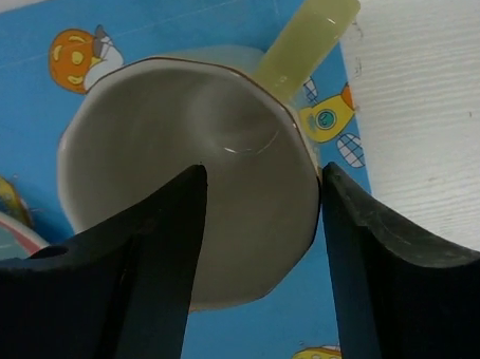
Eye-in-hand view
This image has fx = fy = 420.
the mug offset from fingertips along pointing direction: 0.052 m
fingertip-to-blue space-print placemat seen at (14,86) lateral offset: left 0.147 m
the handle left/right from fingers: right 0.033 m
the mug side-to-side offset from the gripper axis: left 0.024 m
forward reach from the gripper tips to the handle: 0.099 m
